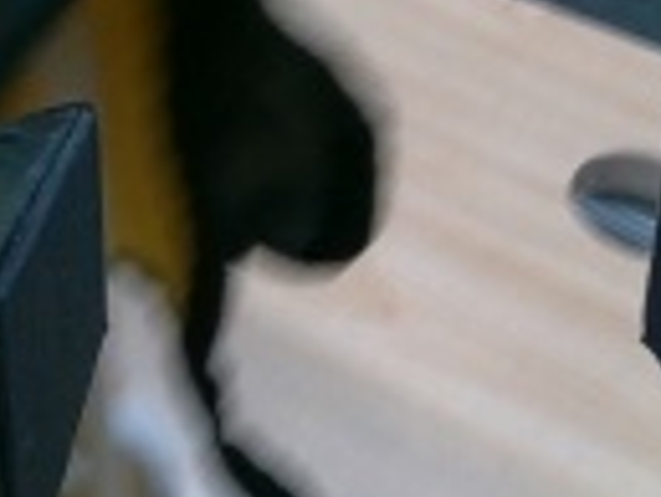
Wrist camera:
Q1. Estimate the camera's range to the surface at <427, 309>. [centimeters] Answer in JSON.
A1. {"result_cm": 31.8}

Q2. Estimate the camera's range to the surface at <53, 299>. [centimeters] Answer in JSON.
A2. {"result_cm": 8.5}

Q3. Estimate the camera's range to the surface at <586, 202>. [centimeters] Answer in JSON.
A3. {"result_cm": 35.8}

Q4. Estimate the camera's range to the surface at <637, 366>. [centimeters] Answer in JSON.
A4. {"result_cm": 31.2}

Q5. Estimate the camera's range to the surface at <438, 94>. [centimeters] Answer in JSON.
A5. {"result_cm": 38.7}

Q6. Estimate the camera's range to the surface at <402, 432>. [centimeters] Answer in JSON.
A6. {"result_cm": 28.9}

